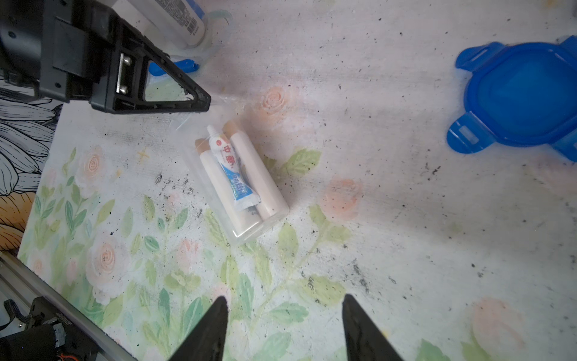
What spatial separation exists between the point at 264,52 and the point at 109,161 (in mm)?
338

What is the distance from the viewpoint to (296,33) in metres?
0.27

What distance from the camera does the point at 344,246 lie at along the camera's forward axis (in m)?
0.22

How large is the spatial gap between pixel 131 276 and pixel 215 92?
0.30 metres

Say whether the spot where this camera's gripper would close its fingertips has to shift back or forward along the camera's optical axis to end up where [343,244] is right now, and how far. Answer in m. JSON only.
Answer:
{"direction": "forward", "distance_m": 0.123}

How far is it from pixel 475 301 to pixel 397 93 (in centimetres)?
19.6

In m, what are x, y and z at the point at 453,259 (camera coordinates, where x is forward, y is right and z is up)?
(0.184, 0.155, -0.060)

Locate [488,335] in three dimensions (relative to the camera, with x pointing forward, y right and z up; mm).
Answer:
(169, 173, -115)

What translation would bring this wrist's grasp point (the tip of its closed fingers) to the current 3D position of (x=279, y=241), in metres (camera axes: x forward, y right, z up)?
(0.148, -0.005, -0.008)

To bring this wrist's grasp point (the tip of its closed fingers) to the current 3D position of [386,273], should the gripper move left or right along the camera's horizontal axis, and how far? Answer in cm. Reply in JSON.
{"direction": "right", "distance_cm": 10.2}

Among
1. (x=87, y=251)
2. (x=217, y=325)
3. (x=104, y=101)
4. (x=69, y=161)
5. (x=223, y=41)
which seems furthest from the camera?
(x=69, y=161)

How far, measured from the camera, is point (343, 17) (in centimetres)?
25.1

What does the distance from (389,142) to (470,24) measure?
132 mm

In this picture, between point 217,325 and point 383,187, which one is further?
point 383,187

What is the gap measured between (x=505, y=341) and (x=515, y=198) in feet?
0.36

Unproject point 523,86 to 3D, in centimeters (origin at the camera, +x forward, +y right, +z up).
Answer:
(17.6, 20.9, 8.3)

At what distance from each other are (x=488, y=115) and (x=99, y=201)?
0.56 metres

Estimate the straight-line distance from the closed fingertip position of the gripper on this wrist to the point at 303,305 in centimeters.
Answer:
14.8

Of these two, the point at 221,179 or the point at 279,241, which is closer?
the point at 221,179

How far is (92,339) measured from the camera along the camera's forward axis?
323 millimetres

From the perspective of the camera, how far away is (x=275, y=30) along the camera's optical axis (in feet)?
0.94

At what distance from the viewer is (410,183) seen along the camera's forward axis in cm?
20.3

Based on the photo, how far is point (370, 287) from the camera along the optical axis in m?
0.20

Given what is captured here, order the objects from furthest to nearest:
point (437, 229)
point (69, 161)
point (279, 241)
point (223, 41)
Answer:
point (69, 161) → point (223, 41) → point (279, 241) → point (437, 229)

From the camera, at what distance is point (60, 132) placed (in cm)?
45.0

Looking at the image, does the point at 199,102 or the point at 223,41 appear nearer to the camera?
the point at 199,102

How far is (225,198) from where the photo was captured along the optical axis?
215 mm
